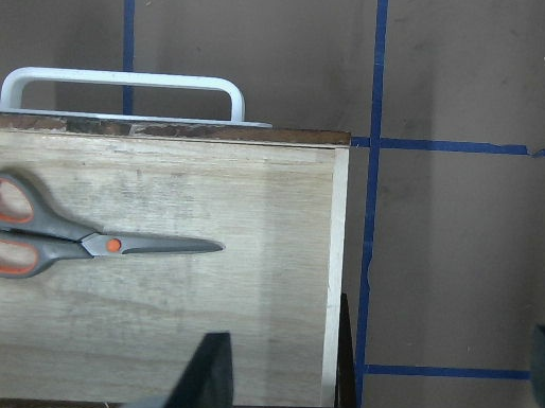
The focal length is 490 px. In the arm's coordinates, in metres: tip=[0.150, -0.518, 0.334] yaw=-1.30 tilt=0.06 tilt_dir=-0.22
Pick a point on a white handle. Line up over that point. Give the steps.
White handle: pixel (22, 76)
Going straight down, the gripper lands at: (347, 200)
Gap right in the image ≈ -0.230 m
Gap up in the image ≈ 0.114 m
Image right, in the arm's axes = (cos(yaw), sin(yaw)) = (cos(-1.30), sin(-1.30)) = (0.267, -0.964)
Image up, in the arm's axes = (-sin(yaw), cos(yaw)) = (0.964, 0.267)
Move = gap right * image right + gap up * image up = -0.230 * (0.267, -0.964) + 0.114 * (0.964, 0.267) = (0.048, 0.252) m
Goal = tip + move = (0.150, -0.518) + (0.048, 0.252) = (0.198, -0.266) m
Distance to move = sqrt(0.048^2 + 0.252^2) = 0.257 m
Lined up before the move (within 0.02 m)? 0.257 >= 0.02, so no
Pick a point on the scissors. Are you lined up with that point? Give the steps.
Scissors: pixel (38, 237)
Going straight down, the gripper lands at: (347, 200)
Gap right in the image ≈ -0.237 m
Gap up in the image ≈ -0.006 m
Image right, in the arm's axes = (cos(yaw), sin(yaw)) = (cos(-1.30), sin(-1.30)) = (0.267, -0.964)
Image up, in the arm's axes = (-sin(yaw), cos(yaw)) = (0.964, 0.267)
Move = gap right * image right + gap up * image up = -0.237 * (0.267, -0.964) + (-0.006) * (0.964, 0.267) = (-0.069, 0.227) m
Goal = tip + move = (0.150, -0.518) + (-0.069, 0.227) = (0.081, -0.291) m
Distance to move = sqrt((-0.069)^2 + 0.227^2) = 0.237 m
Lined up (within 0.02 m)? 0.237 >= 0.02, so no
